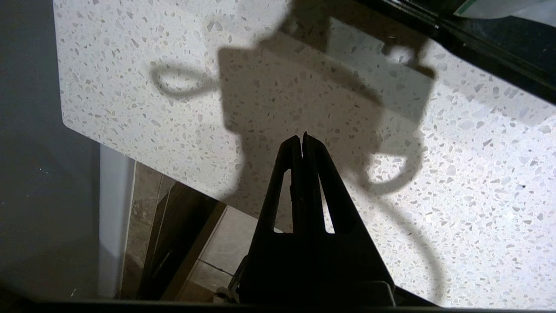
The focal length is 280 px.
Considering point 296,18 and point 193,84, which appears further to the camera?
point 193,84

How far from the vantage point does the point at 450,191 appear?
0.589 feet

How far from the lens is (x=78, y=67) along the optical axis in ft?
0.62

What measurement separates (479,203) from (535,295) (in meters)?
0.10

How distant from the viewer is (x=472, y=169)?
0.17 meters

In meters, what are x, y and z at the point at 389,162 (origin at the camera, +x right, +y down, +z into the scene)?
(0.070, 0.001, 0.179)

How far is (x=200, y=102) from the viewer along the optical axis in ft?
0.60

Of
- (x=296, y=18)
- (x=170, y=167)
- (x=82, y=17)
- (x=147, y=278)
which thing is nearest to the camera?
(x=296, y=18)

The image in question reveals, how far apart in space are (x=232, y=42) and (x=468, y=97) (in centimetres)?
13.1

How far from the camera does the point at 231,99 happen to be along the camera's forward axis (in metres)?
0.18

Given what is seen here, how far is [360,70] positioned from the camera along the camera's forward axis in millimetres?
152

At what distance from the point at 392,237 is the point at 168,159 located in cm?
17.9

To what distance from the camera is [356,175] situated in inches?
7.45

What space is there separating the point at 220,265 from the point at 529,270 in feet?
4.26

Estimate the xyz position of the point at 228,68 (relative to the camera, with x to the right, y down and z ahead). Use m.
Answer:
(-0.029, -0.054, 0.167)

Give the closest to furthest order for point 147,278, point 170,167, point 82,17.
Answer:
point 82,17, point 170,167, point 147,278

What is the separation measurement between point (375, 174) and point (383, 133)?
3.0 cm

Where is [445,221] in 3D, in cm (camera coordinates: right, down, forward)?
(11.4, 4.2, 19.2)

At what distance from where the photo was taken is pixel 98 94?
199 millimetres

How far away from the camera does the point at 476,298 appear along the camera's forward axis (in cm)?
22.4

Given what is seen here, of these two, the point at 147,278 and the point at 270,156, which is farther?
the point at 147,278

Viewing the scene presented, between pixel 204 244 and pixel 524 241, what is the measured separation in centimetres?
121.5

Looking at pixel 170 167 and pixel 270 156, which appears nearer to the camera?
pixel 270 156
